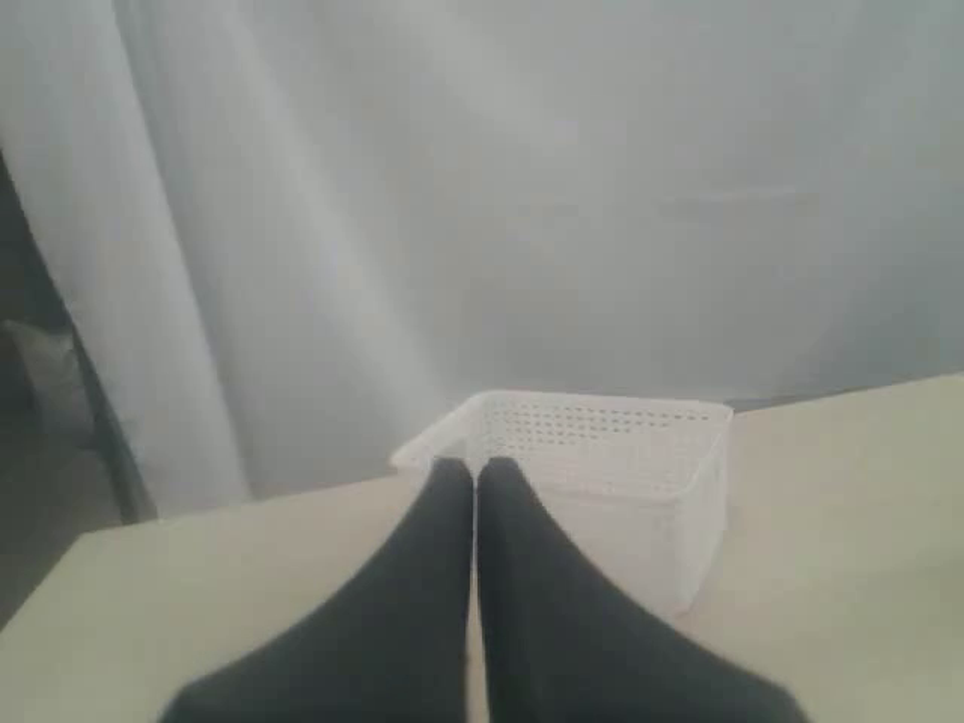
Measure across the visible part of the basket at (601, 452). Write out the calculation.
Real size ≈ 24.2 cm
Edges: (480, 393), (723, 528)
Size in the image = √((723 − 480)² + (528 − 393)²) = 278 px
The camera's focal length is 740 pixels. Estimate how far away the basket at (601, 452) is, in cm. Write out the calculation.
Distance = focal length × real size ÷ size in the image = 740 × 24.2 ÷ 278 = 64.4 cm
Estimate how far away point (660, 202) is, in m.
0.992
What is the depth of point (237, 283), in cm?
87.5
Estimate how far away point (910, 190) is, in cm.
100.1
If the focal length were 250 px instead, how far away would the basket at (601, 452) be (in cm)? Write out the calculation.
Distance = focal length × real size ÷ size in the image = 250 × 24.2 ÷ 278 = 21.8 cm
